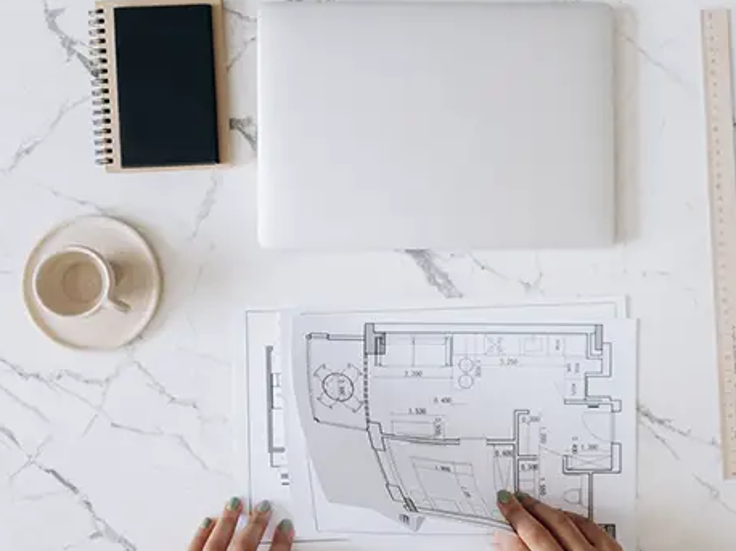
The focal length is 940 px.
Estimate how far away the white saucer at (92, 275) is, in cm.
95.1
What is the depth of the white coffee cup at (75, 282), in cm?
92.1
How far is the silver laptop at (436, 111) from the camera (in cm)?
91.3
